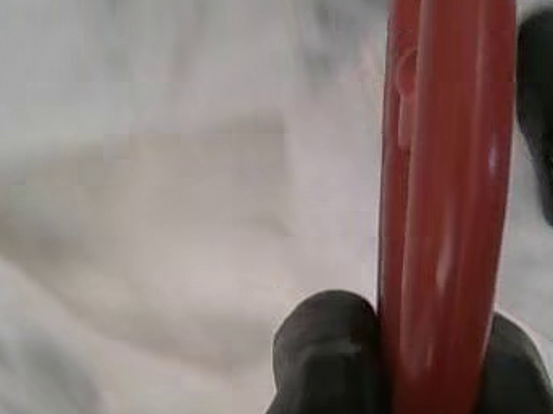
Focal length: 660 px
- The surface at (540,33) is it farther from camera than the surface at (194,169)? Return a boolean.
- False
- camera to the surface at (424,247) distance pls
Round it.
- 6 cm
- Compute the depth of the surface at (79,413) in camera coordinates. Round it.
- 72 cm
- Range to the surface at (497,247)? Round it.
- 6 cm
- the depth at the surface at (447,397)? Round it.
- 6 cm
